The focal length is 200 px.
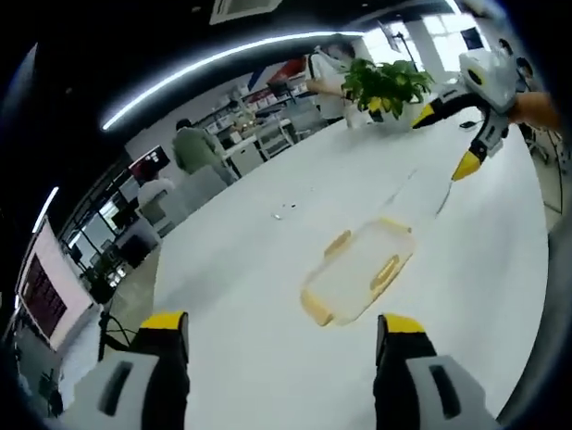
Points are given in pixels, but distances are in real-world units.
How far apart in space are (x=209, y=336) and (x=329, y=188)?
1.459 feet

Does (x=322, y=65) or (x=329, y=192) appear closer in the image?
(x=329, y=192)

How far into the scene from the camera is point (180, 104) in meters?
4.322

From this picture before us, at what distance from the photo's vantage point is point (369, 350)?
168 millimetres

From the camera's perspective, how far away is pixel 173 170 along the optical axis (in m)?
3.537

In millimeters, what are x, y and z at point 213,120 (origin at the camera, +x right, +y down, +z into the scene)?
(-2034, -2680, 4800)

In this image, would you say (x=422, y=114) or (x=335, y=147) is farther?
(x=335, y=147)

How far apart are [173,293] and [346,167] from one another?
0.624 metres

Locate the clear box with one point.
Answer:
(359, 271)

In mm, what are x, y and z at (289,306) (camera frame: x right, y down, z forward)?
(5, 138, 274)

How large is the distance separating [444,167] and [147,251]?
489.5 cm

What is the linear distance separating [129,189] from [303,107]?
484.7 centimetres

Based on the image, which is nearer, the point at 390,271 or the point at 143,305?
the point at 390,271

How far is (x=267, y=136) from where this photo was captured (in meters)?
2.965

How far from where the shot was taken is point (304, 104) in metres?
2.523

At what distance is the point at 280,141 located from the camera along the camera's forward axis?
3.075 metres

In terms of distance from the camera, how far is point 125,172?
3.904 meters

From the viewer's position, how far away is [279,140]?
120.76 inches
